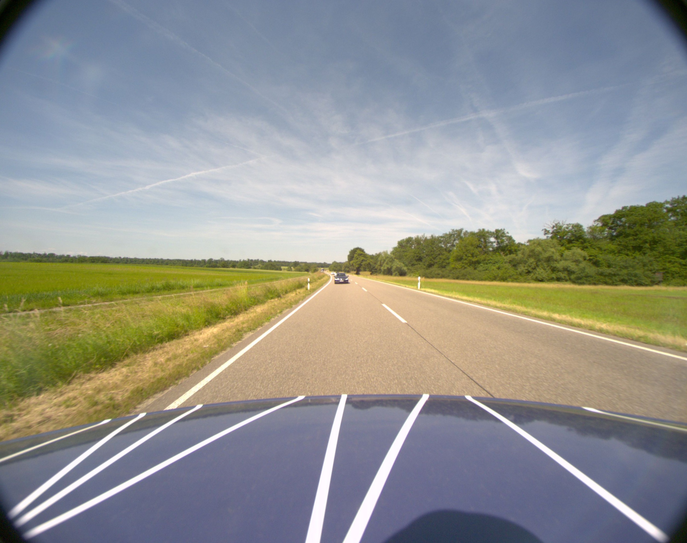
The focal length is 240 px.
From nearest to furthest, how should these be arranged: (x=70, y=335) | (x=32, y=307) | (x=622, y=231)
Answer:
1. (x=70, y=335)
2. (x=32, y=307)
3. (x=622, y=231)

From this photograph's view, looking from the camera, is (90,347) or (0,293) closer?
(90,347)

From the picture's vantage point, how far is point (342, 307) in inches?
446

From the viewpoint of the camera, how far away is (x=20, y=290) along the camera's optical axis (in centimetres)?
1059

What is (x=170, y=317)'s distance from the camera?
270 inches

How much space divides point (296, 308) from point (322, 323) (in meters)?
3.94

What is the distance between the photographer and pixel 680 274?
2367 inches

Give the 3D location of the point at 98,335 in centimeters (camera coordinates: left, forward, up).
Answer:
(515, 504, -127)

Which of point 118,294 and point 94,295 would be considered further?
point 118,294

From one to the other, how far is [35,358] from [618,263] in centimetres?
9326

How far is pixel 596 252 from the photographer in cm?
6773

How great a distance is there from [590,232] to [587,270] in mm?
22059

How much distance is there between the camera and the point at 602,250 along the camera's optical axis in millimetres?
69697

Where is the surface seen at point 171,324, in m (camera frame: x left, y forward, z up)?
(4.74, 6.61, -1.37)

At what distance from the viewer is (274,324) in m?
8.04

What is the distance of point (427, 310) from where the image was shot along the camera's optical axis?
10.1 meters

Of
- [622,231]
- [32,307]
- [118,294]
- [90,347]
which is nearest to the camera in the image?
[90,347]

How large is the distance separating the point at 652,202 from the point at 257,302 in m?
114

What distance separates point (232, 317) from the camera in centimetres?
953

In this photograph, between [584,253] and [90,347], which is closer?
[90,347]

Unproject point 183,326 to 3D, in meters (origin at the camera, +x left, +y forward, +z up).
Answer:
(4.81, 7.16, -1.56)

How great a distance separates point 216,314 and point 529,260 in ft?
290

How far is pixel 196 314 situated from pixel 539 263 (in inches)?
3543
